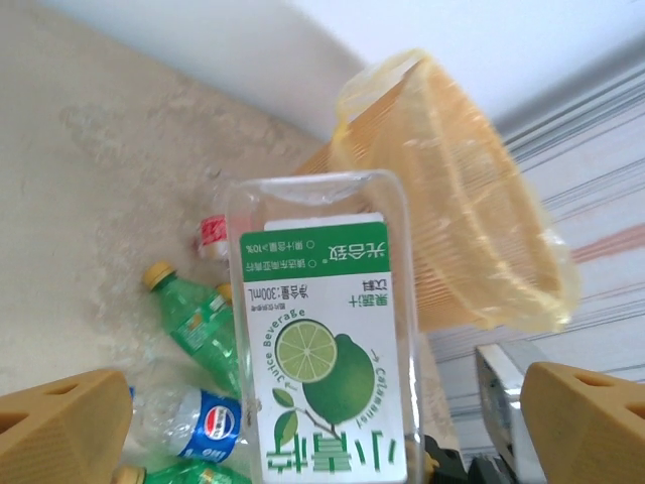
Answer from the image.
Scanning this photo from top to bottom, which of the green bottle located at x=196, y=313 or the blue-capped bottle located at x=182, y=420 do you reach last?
The blue-capped bottle
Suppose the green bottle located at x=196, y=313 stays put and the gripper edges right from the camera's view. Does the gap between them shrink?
No
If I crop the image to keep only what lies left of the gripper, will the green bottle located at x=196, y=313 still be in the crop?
Yes
